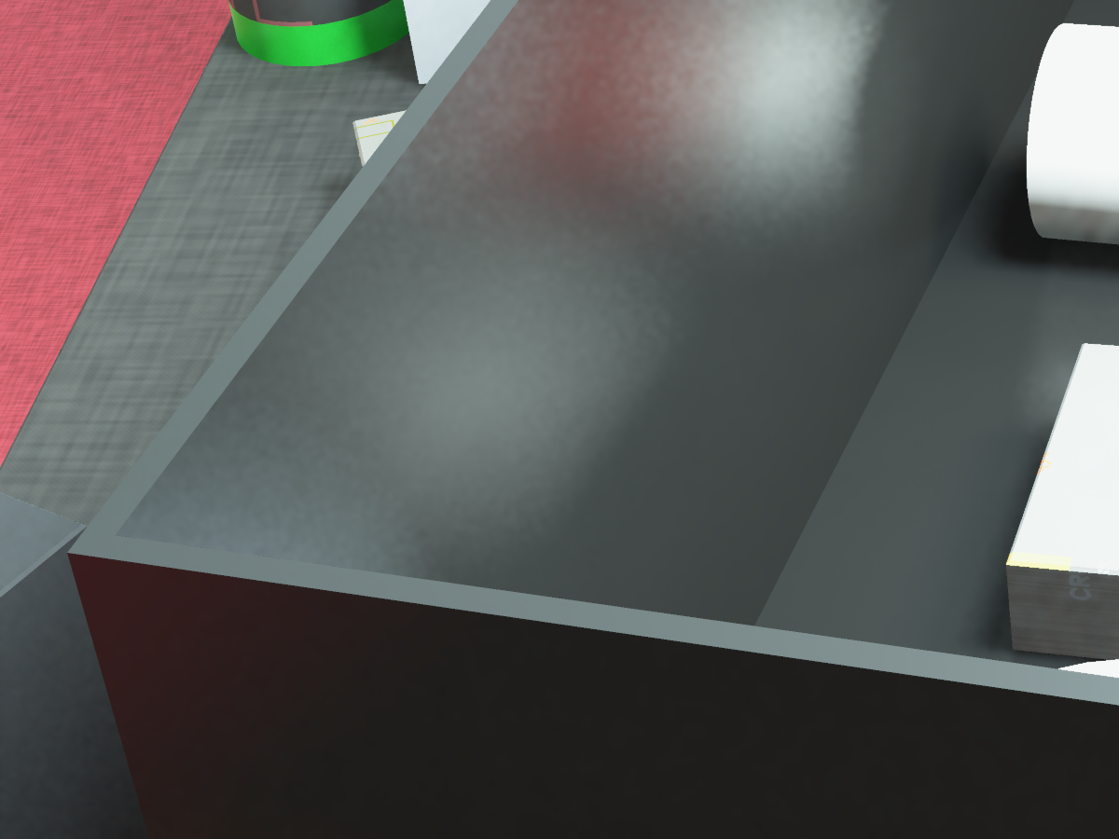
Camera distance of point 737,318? Roughly 79.0 cm
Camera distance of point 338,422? Roughly 59.7 cm
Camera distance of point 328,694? Roughly 52.2 cm
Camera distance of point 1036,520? Roughly 80.0 cm
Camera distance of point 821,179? Roughly 83.7 cm
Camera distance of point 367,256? Roughly 60.0 cm
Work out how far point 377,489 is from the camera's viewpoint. Roughly 61.5 cm
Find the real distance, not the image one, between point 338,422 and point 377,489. Roughly 2.3 cm
